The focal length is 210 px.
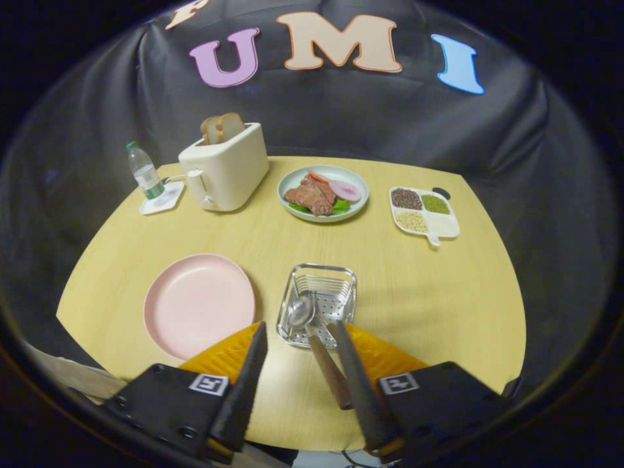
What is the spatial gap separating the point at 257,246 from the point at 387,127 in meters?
0.554

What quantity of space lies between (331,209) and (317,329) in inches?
9.36

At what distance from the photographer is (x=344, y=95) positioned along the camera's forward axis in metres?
0.502

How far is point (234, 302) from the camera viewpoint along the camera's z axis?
0.301 metres

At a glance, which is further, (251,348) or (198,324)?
(198,324)

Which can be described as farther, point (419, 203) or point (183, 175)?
point (183, 175)

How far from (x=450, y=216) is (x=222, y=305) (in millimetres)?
493

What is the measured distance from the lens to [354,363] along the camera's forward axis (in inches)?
3.28

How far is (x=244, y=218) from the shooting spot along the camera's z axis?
1.468 feet

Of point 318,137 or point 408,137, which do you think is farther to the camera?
point 318,137

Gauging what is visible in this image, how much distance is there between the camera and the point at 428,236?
1.201 feet

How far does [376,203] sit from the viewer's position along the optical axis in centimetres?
46.2

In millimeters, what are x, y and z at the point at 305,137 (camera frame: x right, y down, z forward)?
(-19, -376, 654)

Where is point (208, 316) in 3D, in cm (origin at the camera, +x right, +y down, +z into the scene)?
(-16.4, 15.0, 28.6)

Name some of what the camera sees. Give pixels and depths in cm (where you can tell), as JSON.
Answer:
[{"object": "cream toaster", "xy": [224, 168], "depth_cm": 37.5}, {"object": "small white coaster", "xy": [162, 199], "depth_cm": 50.1}, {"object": "wire cutlery holder", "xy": [322, 301]}]

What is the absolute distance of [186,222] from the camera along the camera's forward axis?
0.447 meters

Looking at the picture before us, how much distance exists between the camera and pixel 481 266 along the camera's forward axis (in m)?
0.326

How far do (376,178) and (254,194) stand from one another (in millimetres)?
322
